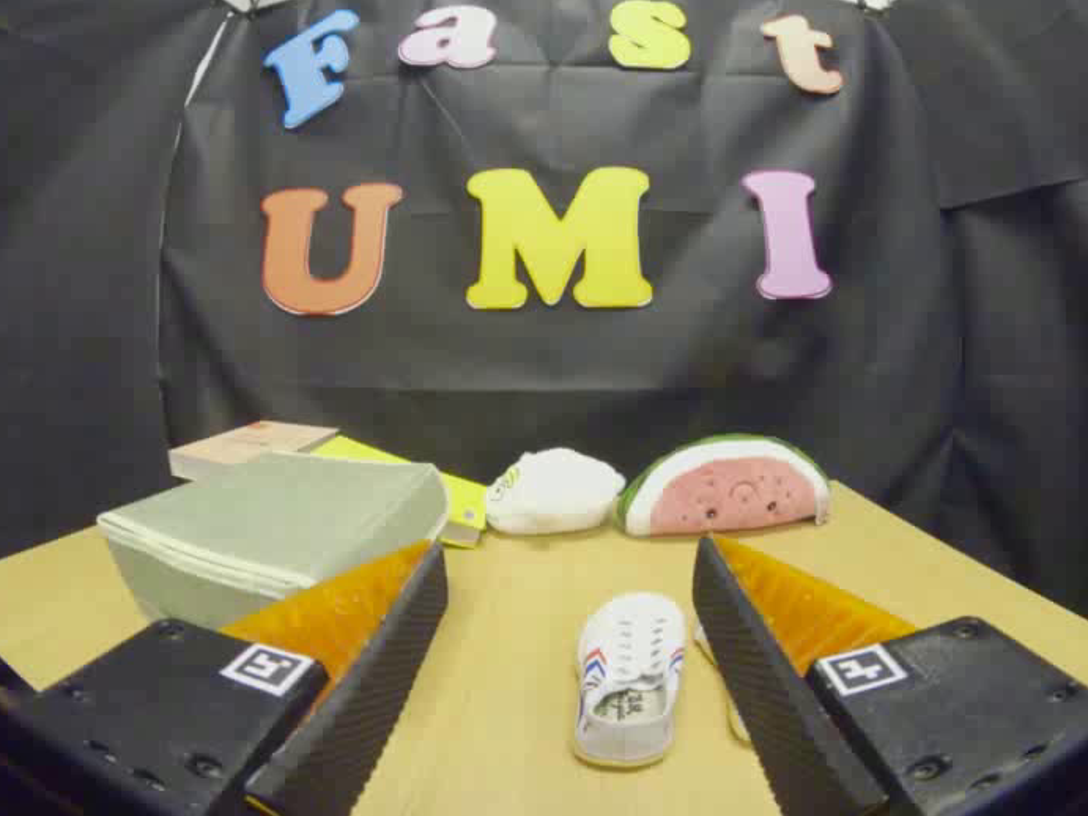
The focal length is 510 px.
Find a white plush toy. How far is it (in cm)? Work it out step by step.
Position in the image: (551, 495)
Edge pixels: (488, 490), (621, 490)
Apparent size = 621 − 488 = 133 px
Physical size ≈ 17.7 cm
Depth = focal length × physical size ÷ apparent size = 510 × 17.7 ÷ 133 = 67.9 cm
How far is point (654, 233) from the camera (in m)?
0.940
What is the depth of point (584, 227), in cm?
93.6
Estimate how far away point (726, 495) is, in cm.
62.1
